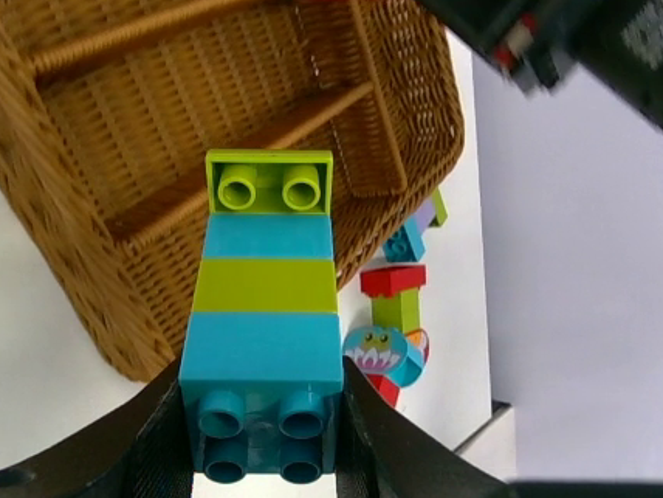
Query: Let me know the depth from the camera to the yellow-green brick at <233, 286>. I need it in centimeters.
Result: About 13.3 cm.
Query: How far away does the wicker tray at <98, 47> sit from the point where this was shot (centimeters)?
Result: About 26.8 cm.
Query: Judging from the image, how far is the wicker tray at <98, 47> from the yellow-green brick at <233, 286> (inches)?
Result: About 7.4 in.
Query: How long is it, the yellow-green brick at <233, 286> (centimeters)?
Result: About 3.0 cm.
